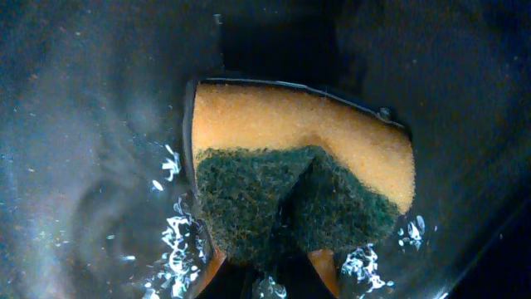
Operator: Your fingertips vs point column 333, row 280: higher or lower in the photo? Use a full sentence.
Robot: In the photo, the fingertips appear higher than point column 333, row 280.
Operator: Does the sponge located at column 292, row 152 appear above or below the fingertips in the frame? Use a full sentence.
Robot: The sponge located at column 292, row 152 appears above the fingertips in the frame.
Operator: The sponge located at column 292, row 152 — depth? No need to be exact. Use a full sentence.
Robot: The photo places the sponge located at column 292, row 152 at a depth of 3 inches.
